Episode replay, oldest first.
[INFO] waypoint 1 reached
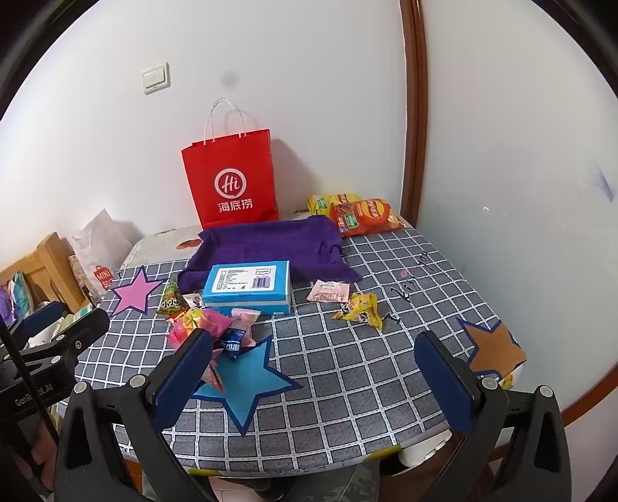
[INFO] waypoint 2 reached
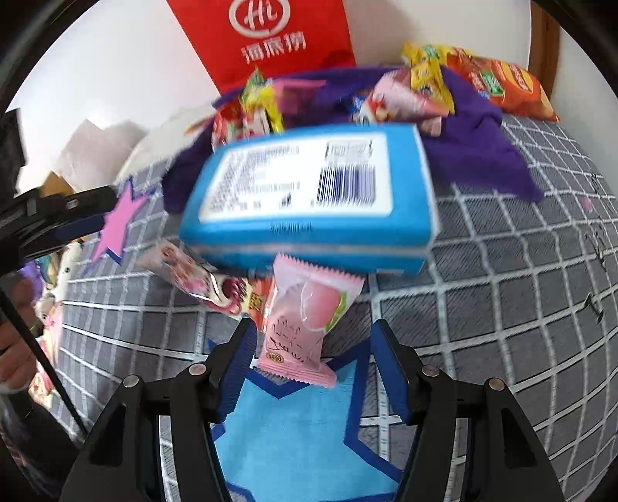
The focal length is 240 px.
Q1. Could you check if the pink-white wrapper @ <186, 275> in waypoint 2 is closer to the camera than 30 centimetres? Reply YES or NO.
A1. YES

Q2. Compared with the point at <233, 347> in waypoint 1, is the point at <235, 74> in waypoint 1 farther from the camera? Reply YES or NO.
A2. YES

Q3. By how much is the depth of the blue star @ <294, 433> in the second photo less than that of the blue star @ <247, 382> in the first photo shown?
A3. 19.1 centimetres

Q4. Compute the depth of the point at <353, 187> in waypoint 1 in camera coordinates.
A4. around 77.5 centimetres

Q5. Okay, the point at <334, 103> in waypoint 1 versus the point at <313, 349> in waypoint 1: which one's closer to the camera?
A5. the point at <313, 349> in waypoint 1

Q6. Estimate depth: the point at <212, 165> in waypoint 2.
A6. around 15.6 centimetres

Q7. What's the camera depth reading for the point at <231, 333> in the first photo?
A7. around 34.6 centimetres

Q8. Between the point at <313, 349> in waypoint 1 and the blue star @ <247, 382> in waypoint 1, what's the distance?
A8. around 11.5 centimetres

